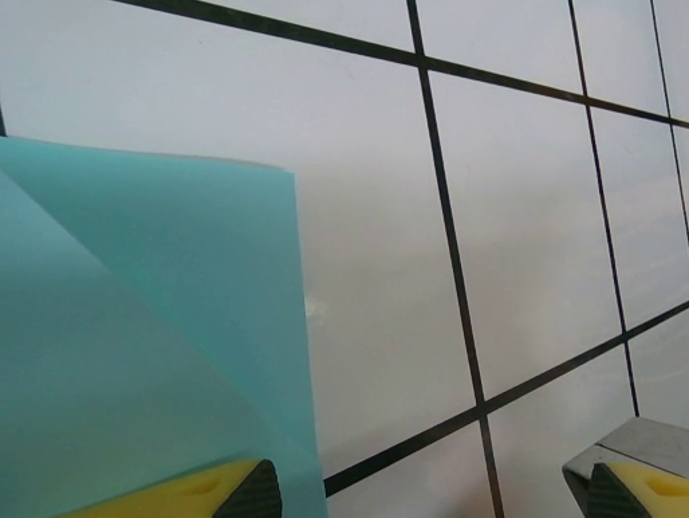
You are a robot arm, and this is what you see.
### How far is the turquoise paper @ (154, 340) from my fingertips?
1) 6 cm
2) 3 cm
1

